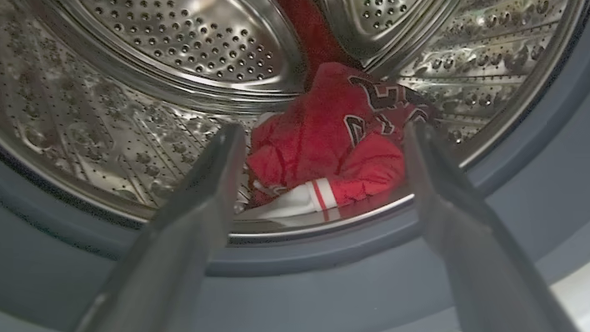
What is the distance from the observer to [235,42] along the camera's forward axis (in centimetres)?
52.7

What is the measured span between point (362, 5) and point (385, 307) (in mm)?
389

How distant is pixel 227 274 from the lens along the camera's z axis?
0.276 m

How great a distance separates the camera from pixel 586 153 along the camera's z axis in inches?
7.45

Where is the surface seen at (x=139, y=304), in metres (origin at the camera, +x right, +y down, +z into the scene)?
(-0.025, 0.022, 0.072)

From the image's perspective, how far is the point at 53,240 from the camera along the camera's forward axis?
0.226 metres

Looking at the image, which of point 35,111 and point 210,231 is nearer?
point 210,231

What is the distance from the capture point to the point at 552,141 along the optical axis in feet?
0.691

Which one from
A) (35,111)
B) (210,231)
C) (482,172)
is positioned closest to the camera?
(210,231)

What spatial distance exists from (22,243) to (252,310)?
12.2 cm

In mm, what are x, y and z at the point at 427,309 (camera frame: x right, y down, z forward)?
(72, 77, 229)

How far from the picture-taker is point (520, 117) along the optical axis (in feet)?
0.775

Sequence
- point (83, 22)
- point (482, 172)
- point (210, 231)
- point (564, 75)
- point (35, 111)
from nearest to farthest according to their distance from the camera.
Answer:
point (210, 231), point (564, 75), point (482, 172), point (35, 111), point (83, 22)

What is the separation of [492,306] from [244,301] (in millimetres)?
211

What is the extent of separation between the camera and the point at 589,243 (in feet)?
0.630

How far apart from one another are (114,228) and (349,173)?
6.67 inches

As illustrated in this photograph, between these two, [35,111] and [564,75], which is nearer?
[564,75]

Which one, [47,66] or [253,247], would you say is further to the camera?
[47,66]

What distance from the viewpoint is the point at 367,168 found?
331 millimetres

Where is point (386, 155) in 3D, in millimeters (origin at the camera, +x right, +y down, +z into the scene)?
(78, -9, 348)

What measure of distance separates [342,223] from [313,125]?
14.1cm

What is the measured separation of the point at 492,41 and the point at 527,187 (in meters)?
0.263

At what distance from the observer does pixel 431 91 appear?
480 mm
